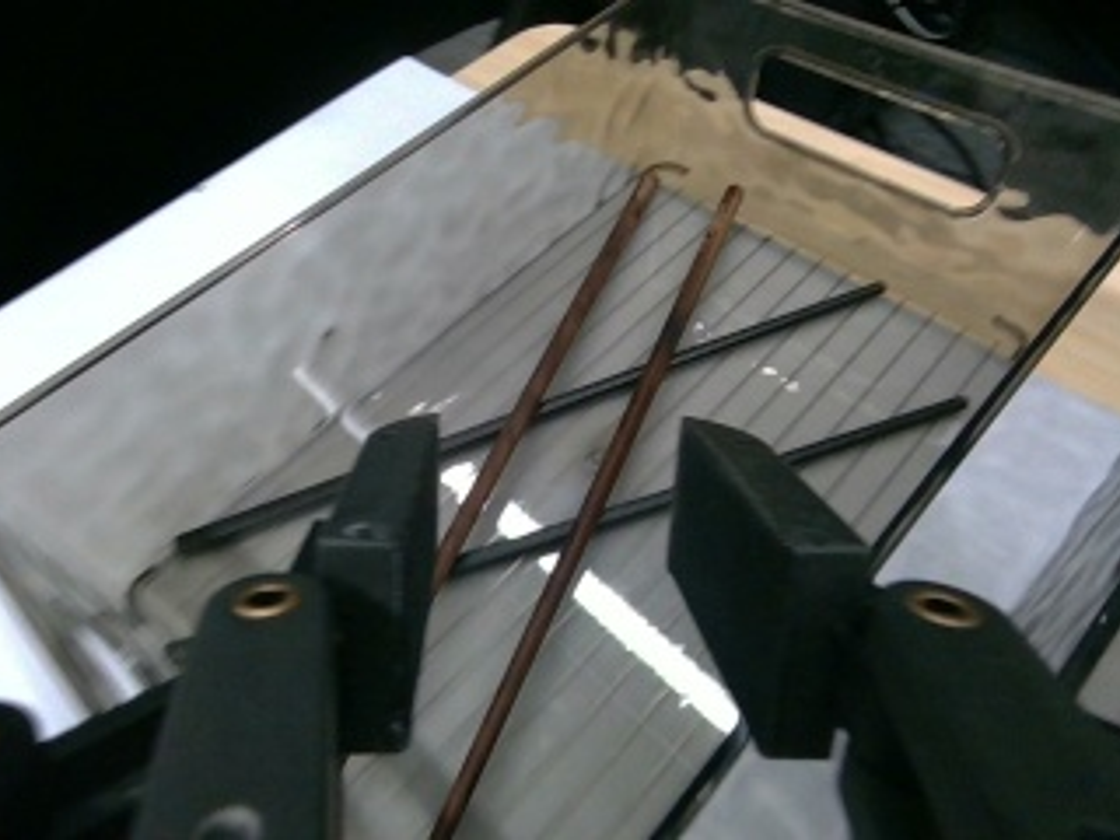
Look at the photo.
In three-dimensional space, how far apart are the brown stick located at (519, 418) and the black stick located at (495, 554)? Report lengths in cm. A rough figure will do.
roughly 5 cm
